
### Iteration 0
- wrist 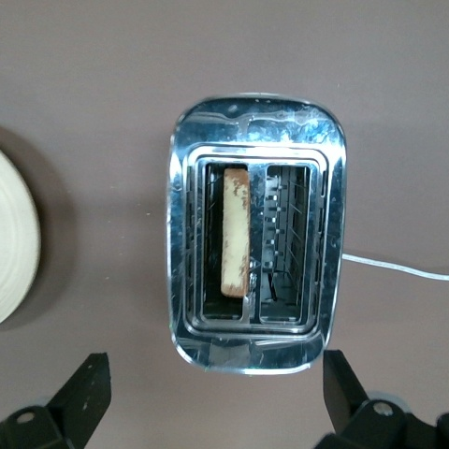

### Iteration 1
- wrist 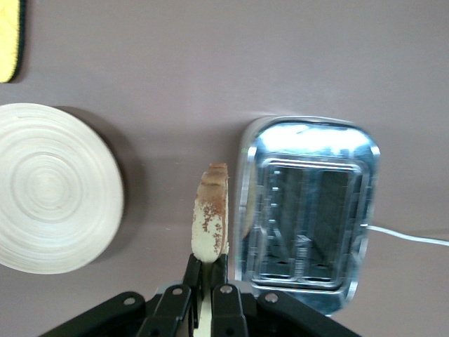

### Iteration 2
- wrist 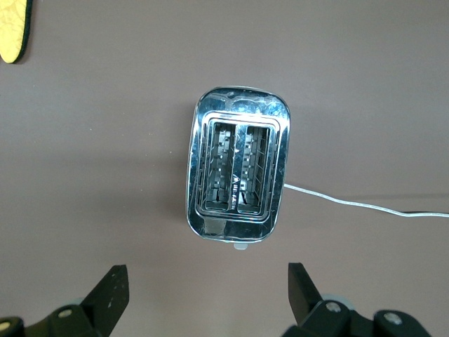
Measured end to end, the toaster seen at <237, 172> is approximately 24.5 cm.
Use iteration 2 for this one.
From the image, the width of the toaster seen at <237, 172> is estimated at 15.5 cm.
